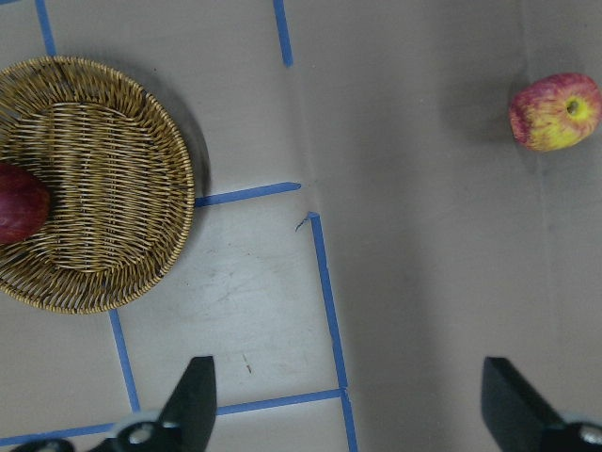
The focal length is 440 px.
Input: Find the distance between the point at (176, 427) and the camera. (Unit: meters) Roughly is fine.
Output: 0.11
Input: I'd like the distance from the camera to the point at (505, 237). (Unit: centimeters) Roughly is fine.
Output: 46
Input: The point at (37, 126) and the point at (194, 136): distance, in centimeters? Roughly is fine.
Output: 16
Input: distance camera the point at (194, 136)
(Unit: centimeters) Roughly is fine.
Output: 46
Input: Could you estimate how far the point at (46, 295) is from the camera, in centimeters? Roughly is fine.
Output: 45
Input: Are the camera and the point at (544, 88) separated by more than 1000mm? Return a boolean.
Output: false
